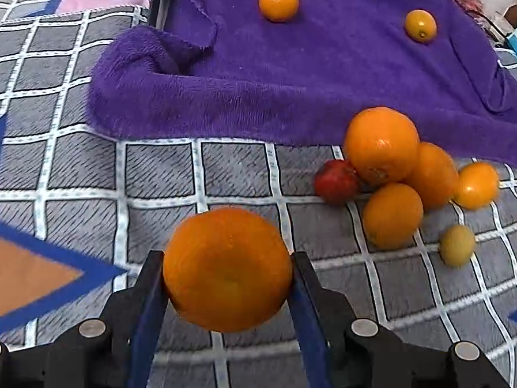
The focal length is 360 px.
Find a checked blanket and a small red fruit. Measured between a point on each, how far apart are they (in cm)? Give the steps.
Checked blanket: pixel (60, 174), depth: about 16.6 cm
Small red fruit: pixel (335, 181), depth: about 18.1 cm
Difference in the image plane: about 14.1 cm
Depth difference = 18.1 - 16.6 = 1.5 cm
Total distance = sqrt(difference in the image plane^2 + depth difference^2) = sqrt(14.1^2 + 1.5^2) = 14.2 cm
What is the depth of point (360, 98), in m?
0.188
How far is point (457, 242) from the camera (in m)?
0.171
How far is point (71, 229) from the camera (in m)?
0.154
